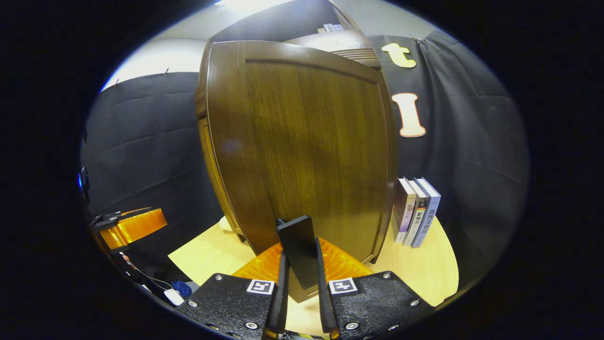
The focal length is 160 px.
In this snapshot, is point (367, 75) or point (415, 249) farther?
point (415, 249)

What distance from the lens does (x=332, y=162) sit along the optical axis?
17.7 cm

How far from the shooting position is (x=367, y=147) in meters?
0.213

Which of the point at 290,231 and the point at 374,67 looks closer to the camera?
the point at 290,231

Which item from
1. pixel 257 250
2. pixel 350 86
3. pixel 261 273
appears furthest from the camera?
pixel 350 86

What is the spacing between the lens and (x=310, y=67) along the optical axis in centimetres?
13.2

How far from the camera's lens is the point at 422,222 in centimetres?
34.5

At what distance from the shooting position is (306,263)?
4.71 inches

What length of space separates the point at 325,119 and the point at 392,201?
27.9cm

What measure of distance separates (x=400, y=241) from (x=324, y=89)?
61.2cm

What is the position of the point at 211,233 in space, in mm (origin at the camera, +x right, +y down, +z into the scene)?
(-525, 390, 685)

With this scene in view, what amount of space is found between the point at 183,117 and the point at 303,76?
1.090 meters

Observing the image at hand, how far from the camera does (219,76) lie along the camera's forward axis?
0.085m

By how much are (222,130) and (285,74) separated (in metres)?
0.089

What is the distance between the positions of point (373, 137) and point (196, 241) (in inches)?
37.00

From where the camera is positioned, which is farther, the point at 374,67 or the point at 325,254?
the point at 374,67

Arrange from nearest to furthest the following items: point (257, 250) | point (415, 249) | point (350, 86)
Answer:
1. point (257, 250)
2. point (350, 86)
3. point (415, 249)

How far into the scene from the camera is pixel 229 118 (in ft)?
0.328

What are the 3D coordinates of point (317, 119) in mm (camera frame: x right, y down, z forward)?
(16, -66, 154)

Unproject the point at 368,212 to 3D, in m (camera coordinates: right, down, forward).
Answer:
(0.121, 0.081, 0.255)

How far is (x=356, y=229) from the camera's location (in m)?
0.247

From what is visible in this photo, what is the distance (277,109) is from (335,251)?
0.150 m

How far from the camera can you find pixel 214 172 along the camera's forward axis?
0.440 meters
